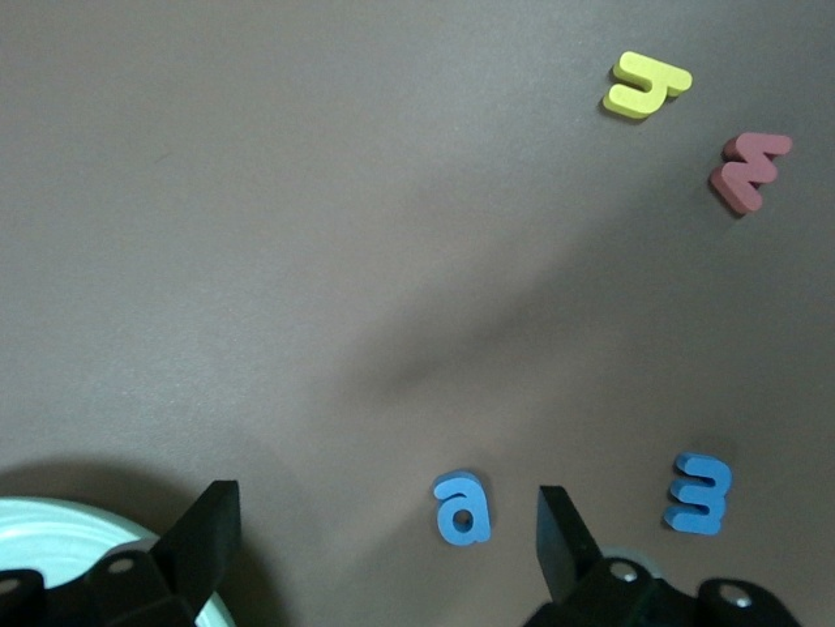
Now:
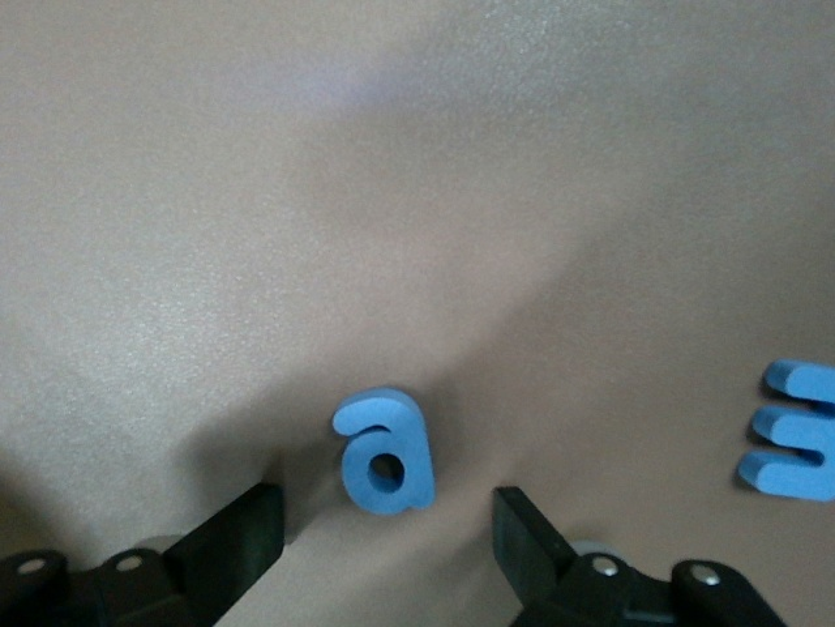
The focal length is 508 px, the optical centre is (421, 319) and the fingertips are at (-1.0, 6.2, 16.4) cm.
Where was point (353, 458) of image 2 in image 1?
[445, 512]
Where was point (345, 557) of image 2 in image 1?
[436, 570]
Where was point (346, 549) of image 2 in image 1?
[437, 566]
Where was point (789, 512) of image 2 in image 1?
[694, 542]
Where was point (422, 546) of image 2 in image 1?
[482, 564]
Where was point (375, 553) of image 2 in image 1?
[454, 569]
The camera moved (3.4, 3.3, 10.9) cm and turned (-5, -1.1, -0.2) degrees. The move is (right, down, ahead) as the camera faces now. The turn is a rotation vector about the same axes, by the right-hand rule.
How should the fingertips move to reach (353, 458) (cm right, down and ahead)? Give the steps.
Match in image 1: (445, 512)
Lens distortion: small
Without the rotation = (445, 512) rotated by (5, 1.1, 0.2) degrees = (453, 463)
Parallax in x = 453 - 353 = 100 px
Pixels from centre = 453 - 421 = 32 px
Depth = (focal length * move right - pixels from centre * move ahead) / parallax = (508 * 3.4 - 32 * 10.9) / 100 = (1727.2 - 348.8) / 100 = 1378.4 / 100 = 13.8 cm
Right of the camera = (x - centre x) * depth / focal length = (353 - 421) * 13.8 / 508 = -1.8 cm
Down from the camera = (y - centre y) * depth / focal length = (458 - 319) * 13.8 / 508 = 3.8 cm
Offset = (right, down, depth) - fingertips = (-1.8, 3.8, 13.8) - (-1.0, 6.2, 16.4) = (-0.8, -2.4, -2.6) cm
Between the fingers? no
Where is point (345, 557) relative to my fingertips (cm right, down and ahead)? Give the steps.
Match in image 1: (436, 570)
Lens distortion: small
Without the rotation = (436, 570) rotated by (5, 1.1, 0.2) degrees = (444, 517)
Parallax in x = 444 - 345 = 99 px
Pixels from centre = 444 - 421 = 23 px
Depth = (focal length * move right - pixels from centre * move ahead) / parallax = (508 * 3.4 - 23 * 10.9) / 99 = (1727.2 - 250.7) / 99 = 1476.5 / 99 = 14.9 cm
Right of the camera = (x - centre x) * depth / focal length = (345 - 421) * 14.9 / 508 = -2.2 cm
Down from the camera = (y - centre y) * depth / focal length = (557 - 319) * 14.9 / 508 = 7.0 cm
Offset = (right, down, depth) - fingertips = (-2.2, 7.0, 14.9) - (-1.0, 6.2, 16.4) = (-1.2, 0.8, -1.5) cm
Between the fingers? yes
